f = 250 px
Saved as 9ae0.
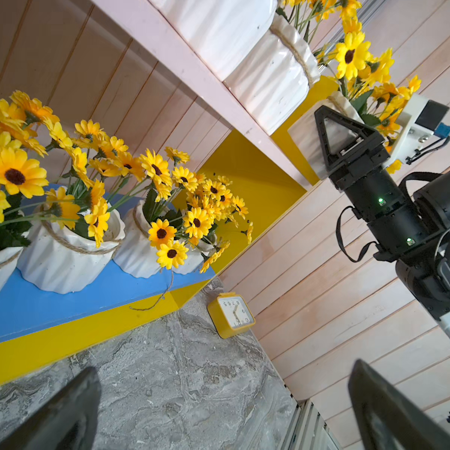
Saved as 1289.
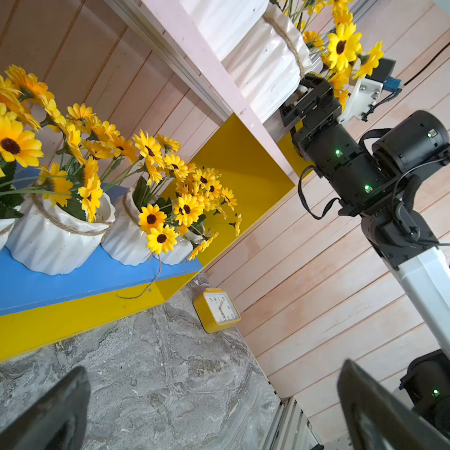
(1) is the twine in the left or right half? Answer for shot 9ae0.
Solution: Left.
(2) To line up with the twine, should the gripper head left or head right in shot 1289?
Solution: Left.
